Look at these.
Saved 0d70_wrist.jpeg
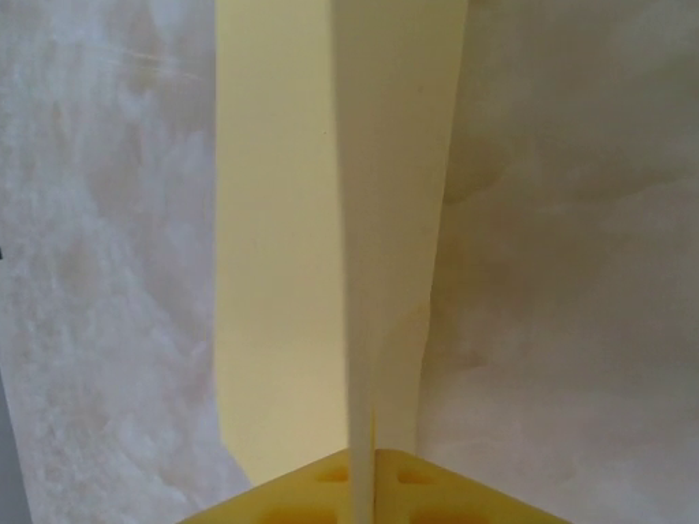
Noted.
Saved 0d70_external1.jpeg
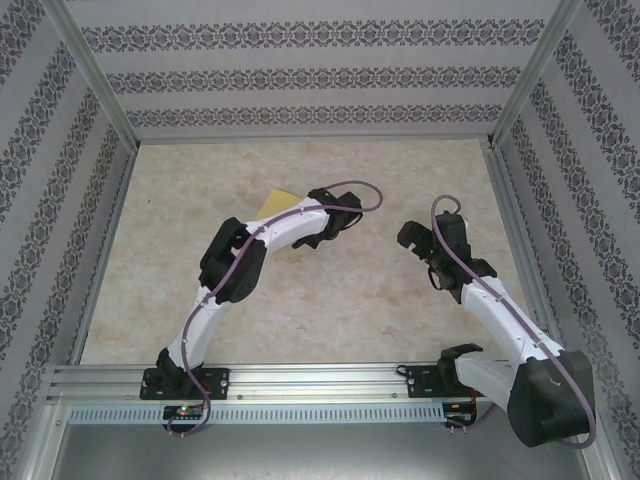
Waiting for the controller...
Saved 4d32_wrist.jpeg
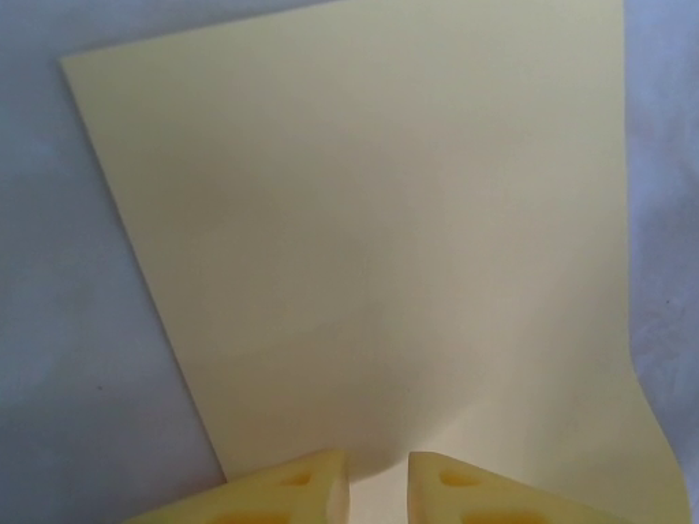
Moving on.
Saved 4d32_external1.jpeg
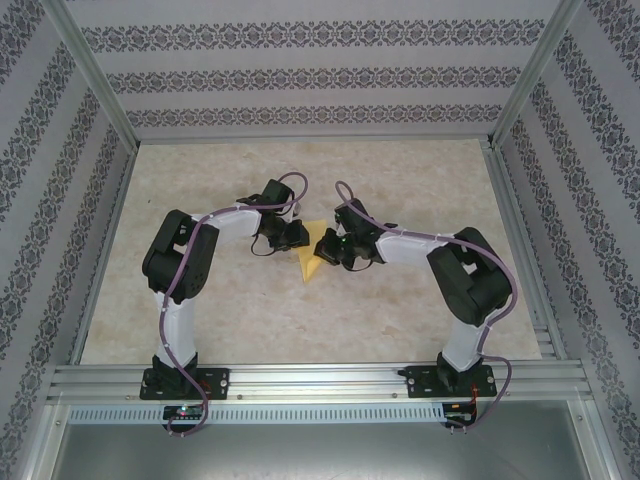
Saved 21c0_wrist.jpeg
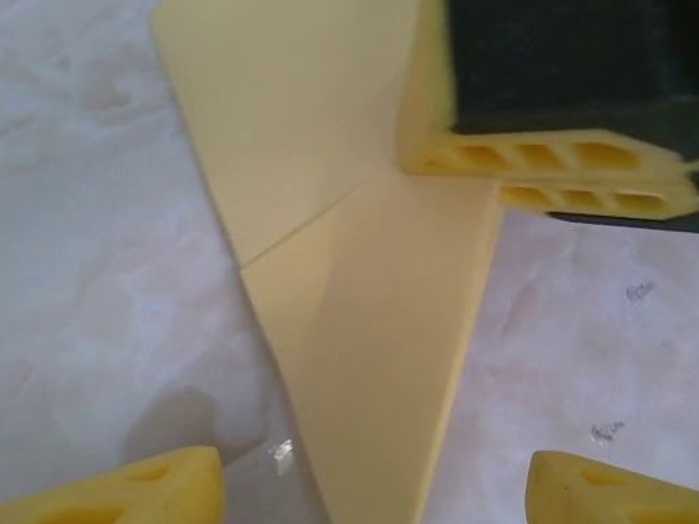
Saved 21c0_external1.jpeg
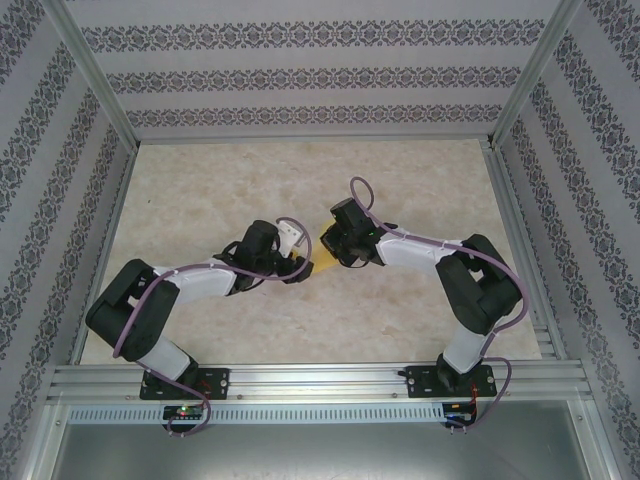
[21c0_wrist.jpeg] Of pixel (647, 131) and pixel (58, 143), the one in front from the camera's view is pixel (647, 131).
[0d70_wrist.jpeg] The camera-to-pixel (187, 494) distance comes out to 10.3 in.
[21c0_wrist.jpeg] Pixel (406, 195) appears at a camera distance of 5.2 in.
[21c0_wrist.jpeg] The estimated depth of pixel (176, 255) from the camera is 6.1 in.
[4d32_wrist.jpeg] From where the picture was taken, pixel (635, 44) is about 4.0 in away.
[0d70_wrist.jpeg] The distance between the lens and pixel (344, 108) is 6.0 in.
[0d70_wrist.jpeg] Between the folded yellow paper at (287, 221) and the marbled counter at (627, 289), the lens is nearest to the marbled counter.
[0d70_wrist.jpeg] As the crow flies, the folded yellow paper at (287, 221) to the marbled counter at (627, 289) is 4.0 in.
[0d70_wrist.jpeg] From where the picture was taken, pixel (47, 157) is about 13.0 in away.
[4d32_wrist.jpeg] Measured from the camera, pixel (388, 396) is 3.7 in away.
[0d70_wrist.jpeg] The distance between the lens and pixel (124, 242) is 10.7 in.
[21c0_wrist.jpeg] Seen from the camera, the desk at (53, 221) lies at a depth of 5.9 in.
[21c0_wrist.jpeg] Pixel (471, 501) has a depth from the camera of 5.8 in.
